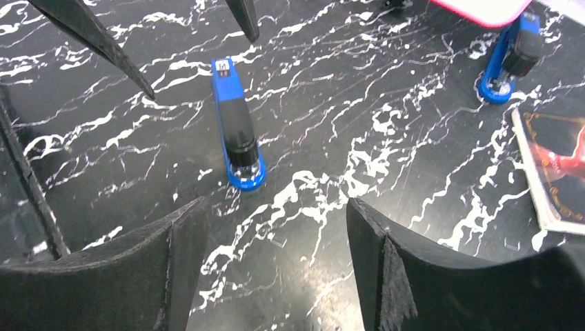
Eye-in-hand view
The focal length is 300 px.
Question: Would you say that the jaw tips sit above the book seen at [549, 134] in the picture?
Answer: Nope.

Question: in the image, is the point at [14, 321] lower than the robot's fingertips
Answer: Yep.

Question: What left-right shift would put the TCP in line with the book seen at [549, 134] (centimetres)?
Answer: Right: 29.0 centimeters.

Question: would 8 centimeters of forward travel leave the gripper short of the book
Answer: Yep.

